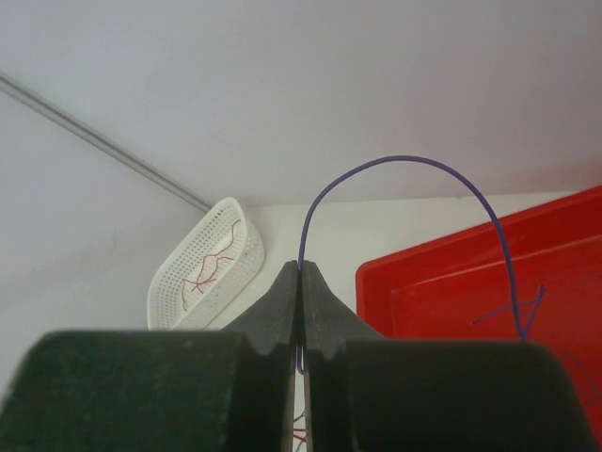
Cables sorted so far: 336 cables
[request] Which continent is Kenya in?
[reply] Africa
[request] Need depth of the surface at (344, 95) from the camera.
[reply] Somewhere near 46.9 cm.
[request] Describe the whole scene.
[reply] A dark gripper holds a thin purple-blue cable that arches over to the right. A red bin with more cable inside is on the right, and a white perforated basket holding a reddish cable is on the left. The surfaces around them are plain and pale.
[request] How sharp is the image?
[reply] Slightly soft and grainy
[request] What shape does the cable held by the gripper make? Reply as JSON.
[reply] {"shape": "arch"}
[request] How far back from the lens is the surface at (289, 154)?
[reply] Roughly 66.2 cm.
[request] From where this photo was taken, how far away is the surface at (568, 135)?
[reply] Approximately 40.7 cm.
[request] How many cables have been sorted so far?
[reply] So far, 336 cables have been sorted.
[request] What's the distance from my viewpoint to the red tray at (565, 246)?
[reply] 44.9 cm, roughly.
